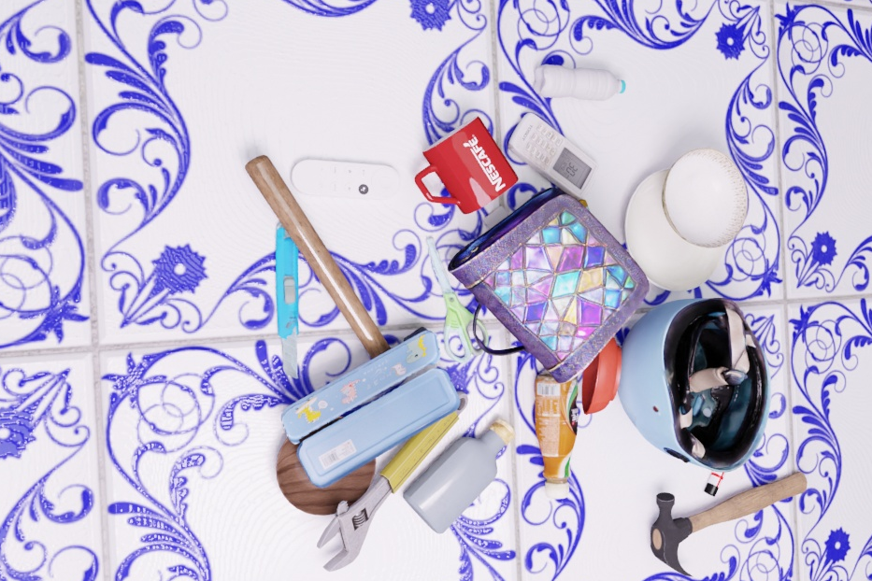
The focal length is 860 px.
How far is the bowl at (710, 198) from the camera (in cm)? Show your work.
Opposite edges: (706, 148), (707, 247)
True size ~ 14.3 cm
Size in pixels = sqrt((707 - 706)**2 + (247 - 148)**2) = 99 px
Distance from the camera = focal length * true size / size in pixels = 860 * 14.3 / 99 = 124.2 cm
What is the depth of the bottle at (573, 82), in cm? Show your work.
Opposite edges: (534, 80), (625, 87)
True size ~ 12.8 cm
Size in pixels = sqrt((625 - 534)**2 + (87 - 80)**2) = 91 px
Distance from the camera = focal length * true size / size in pixels = 860 * 12.8 / 91 = 121.0 cm
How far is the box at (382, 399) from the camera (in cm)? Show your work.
Opposite edges: (298, 459), (446, 372)
True size ~ 20.7 cm
Size in pixels = sqrt((446 - 298)**2 + (459 - 372)**2) = 172 px
Distance from the camera = focal length * true size / size in pixels = 860 * 20.7 / 172 = 103.5 cm
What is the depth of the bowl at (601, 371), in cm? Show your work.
Opposite edges: (609, 340), (600, 411)
True size ~ 9.8 cm
Size in pixels = sqrt((609 - 600)**2 + (411 - 340)**2) = 72 px
Distance from the camera = focal length * true size / size in pixels = 860 * 9.8 / 72 = 117.1 cm
